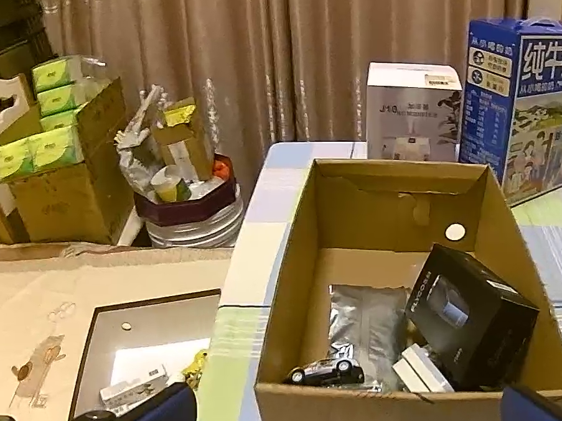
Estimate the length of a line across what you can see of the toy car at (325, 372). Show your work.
Physical size ≈ 6.1 cm
Opposite edges: (289, 373), (363, 371)
Apparent size = √((363 - 289)² + (373 - 371)²) = 74 px
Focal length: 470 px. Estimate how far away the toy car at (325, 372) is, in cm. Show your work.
Depth = focal length · physical size / apparent size = 470 · 6.1 / 74 = 38.7 cm
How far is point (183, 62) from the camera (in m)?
1.574
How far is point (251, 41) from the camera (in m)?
1.536
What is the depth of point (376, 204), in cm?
56.6
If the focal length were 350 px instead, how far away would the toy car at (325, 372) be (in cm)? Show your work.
Depth = focal length · physical size / apparent size = 350 · 6.1 / 74 = 28.9 cm
